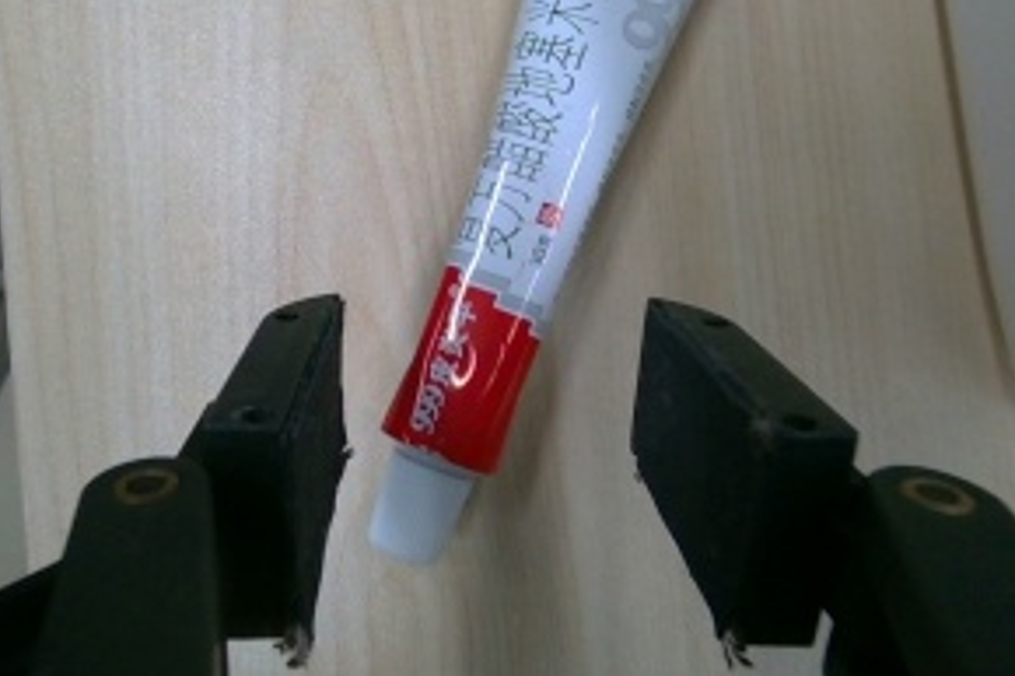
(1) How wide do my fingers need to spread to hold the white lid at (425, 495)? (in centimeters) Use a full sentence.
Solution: The breadth of the white lid at (425, 495) is about 1.3 cm.
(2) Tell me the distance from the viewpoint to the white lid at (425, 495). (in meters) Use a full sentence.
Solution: The camera sees the white lid at (425, 495) at a depth of 0.125 m.
